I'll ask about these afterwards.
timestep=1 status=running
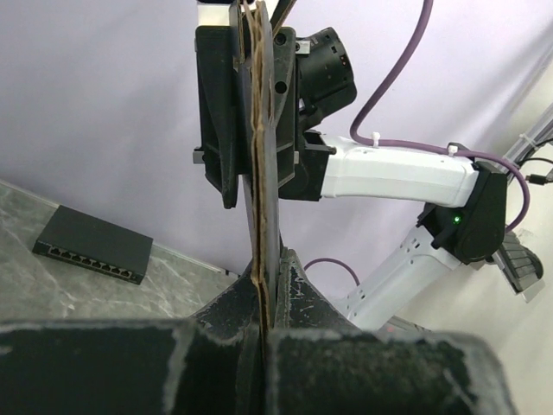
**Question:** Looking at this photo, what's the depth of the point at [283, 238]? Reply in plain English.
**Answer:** Close to 81.0 centimetres.

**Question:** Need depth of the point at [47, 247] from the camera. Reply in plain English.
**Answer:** Somewhere near 55.5 centimetres.

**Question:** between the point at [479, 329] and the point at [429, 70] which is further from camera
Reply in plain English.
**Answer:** The point at [479, 329] is deeper.

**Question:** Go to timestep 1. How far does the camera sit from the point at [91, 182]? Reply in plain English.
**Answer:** Close to 70.1 centimetres.

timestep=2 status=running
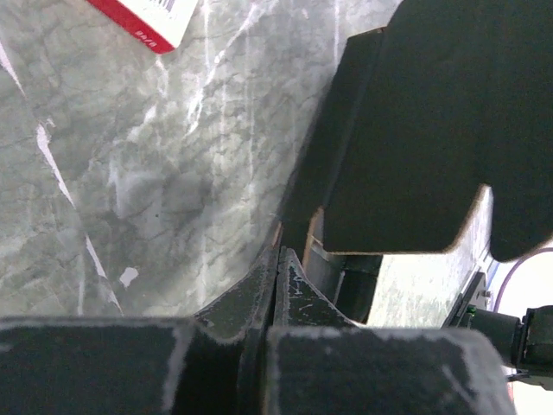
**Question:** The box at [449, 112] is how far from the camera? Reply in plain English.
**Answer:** Somewhere near 14.5 centimetres.

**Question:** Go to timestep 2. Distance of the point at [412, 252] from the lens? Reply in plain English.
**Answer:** Maybe 12.7 centimetres.

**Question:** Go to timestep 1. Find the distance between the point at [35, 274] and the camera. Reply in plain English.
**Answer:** Somewhere near 52.9 centimetres.

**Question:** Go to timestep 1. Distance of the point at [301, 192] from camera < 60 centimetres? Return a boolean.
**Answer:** True

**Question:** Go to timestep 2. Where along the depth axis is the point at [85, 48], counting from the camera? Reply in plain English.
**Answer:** Somewhere near 13.7 centimetres.

